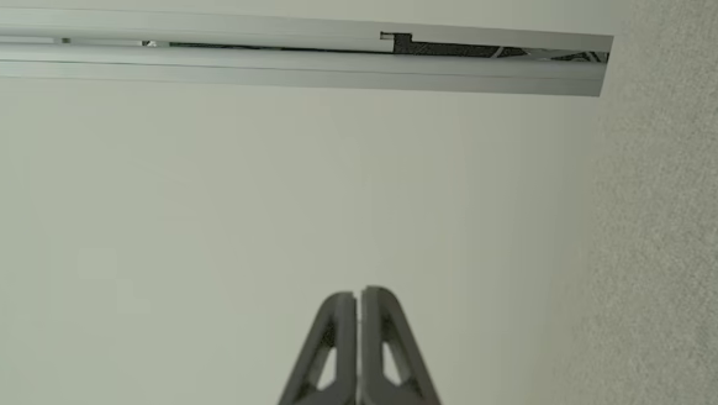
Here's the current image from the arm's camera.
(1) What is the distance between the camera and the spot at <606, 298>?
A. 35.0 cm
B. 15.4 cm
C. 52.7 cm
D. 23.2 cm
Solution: A
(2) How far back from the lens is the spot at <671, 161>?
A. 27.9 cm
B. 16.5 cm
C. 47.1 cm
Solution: A
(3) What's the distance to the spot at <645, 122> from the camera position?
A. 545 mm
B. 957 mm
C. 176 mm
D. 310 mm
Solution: D
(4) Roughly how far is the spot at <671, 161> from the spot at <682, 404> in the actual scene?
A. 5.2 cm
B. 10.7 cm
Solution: B
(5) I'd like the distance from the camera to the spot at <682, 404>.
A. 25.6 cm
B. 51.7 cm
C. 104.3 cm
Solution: A
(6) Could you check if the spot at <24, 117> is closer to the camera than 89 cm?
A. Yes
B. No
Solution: A
